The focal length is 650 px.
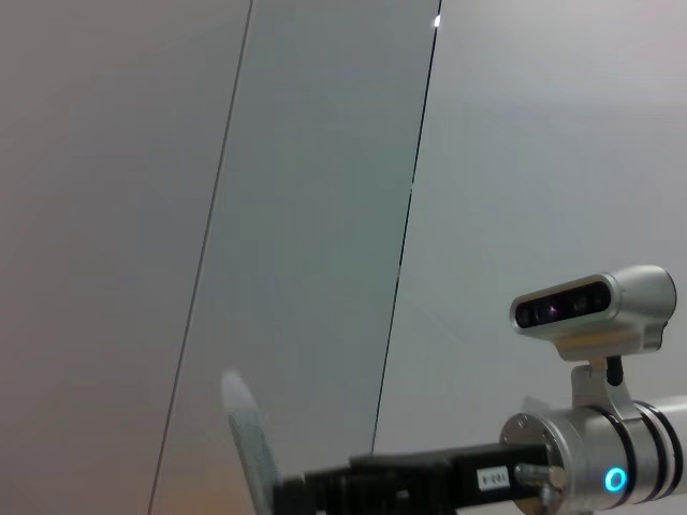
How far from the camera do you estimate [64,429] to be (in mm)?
432

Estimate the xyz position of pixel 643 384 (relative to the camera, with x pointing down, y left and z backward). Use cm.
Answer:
(13.9, -34.3, -73.7)

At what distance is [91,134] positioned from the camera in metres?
0.435

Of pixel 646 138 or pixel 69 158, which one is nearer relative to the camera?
pixel 69 158

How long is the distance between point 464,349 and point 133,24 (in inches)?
21.79

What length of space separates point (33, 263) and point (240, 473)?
29.2cm

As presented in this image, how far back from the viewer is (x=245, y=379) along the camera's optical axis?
59.9cm

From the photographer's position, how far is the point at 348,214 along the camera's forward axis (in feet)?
2.462

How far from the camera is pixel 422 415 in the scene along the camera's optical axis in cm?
83.4

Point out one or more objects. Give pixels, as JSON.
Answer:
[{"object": "art knife", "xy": [245, 435]}]

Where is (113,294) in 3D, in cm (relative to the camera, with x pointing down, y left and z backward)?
(2.4, 15.6, -45.9)

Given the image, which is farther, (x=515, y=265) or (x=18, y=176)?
(x=515, y=265)

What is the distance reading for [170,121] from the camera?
49.6cm

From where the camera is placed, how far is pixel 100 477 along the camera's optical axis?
461mm

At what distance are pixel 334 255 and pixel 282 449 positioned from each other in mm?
213

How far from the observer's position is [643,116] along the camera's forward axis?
79.8 centimetres

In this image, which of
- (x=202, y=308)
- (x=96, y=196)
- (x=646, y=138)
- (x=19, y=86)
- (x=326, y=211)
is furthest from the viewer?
(x=646, y=138)

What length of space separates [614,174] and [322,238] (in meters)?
0.372
